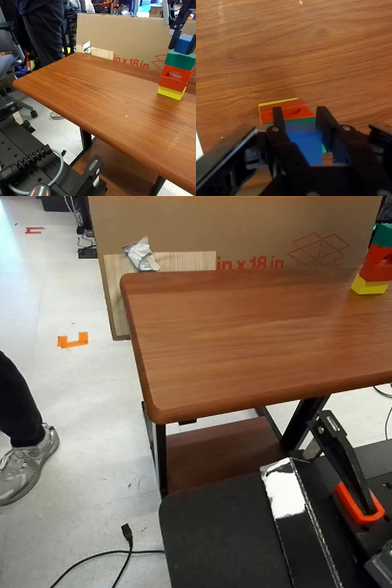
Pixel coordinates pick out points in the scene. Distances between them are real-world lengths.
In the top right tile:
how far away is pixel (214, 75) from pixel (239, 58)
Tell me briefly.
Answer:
It comes to 4.4 cm.
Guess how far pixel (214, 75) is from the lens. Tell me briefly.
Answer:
Estimated at 27.9 cm.
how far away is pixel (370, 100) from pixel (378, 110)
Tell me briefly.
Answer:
Best guess: 2.3 cm.
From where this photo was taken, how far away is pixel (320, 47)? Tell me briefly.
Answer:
I'd estimate 29.9 cm.
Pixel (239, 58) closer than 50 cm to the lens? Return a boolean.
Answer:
True
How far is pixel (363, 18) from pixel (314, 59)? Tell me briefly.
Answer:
Straight line: 8.8 cm.
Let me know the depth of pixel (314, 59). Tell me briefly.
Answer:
The depth is 30.1 cm.
